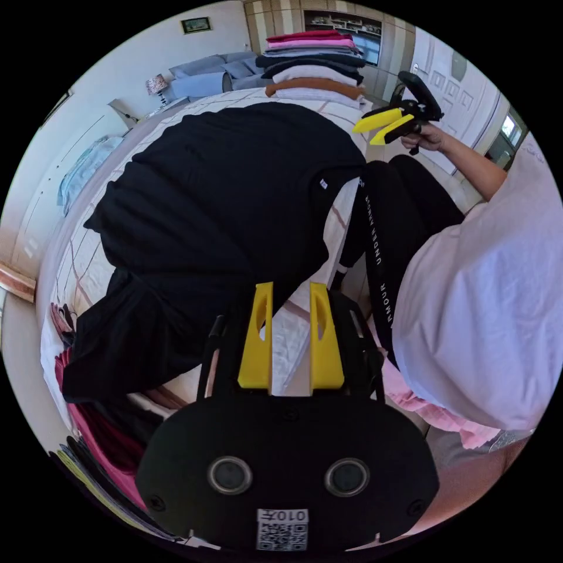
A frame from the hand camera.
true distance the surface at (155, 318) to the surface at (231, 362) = 7 inches
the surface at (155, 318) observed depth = 7 inches
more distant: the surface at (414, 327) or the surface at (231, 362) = the surface at (414, 327)
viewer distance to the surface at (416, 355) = 7 inches
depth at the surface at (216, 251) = 8 inches
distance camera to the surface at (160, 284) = 7 inches
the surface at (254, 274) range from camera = 8 inches
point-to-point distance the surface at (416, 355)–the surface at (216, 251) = 13 inches
